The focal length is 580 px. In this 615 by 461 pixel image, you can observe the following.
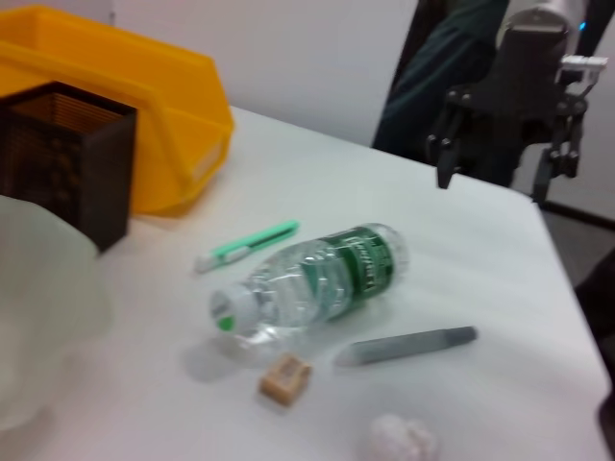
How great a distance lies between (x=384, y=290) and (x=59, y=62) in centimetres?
30.8

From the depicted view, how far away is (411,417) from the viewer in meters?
0.380

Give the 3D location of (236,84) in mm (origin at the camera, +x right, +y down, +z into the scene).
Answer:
(-93, -215, 854)

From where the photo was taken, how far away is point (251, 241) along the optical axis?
498 millimetres

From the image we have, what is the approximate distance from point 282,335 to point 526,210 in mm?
460

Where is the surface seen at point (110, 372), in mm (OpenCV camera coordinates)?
(-114, 84, 354)

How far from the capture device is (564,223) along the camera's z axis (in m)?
2.813

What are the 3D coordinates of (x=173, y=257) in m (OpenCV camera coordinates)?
(-0.103, 0.020, 0.475)

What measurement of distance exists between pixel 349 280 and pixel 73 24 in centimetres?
37.8

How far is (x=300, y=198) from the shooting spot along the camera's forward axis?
62.8cm

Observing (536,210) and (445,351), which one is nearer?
(445,351)

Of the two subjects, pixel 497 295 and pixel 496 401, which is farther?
pixel 497 295

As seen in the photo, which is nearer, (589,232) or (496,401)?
(496,401)

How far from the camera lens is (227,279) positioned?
18.37 inches

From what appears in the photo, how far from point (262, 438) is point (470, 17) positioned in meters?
1.419

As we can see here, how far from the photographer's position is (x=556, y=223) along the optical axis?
2.791 meters

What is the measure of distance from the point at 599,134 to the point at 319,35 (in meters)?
2.223

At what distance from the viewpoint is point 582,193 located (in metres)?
2.767

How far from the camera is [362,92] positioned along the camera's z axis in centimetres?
84.8

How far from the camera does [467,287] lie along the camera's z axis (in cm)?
54.6

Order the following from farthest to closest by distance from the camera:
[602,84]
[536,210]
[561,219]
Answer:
1. [561,219]
2. [602,84]
3. [536,210]

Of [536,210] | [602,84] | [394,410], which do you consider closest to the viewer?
[394,410]

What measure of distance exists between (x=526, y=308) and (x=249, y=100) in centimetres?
50.6
